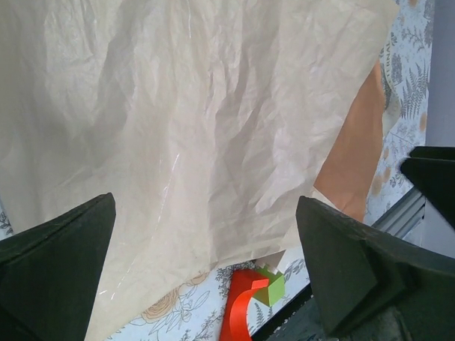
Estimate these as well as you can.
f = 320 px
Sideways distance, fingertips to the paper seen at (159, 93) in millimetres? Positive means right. -25
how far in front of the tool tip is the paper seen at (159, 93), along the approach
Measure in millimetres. 55
